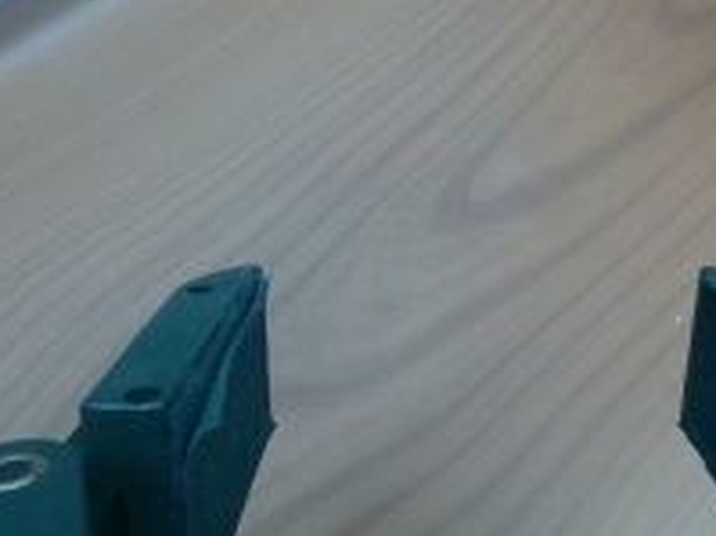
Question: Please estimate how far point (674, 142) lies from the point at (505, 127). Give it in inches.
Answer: 1.9

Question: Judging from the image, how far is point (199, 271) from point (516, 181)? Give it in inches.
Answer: 3.3

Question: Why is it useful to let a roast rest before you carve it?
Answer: Resting helps the meat hold on to its juices, so less runs out when it is cut.

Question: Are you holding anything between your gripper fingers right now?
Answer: No, there is nothing between the gripper fingers.

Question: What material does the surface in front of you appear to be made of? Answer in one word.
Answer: Wood

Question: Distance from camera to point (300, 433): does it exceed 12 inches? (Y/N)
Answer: N

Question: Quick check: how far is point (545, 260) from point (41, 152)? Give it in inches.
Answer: 5.0

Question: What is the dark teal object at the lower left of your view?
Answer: It is one of the fingers of your own gripper.

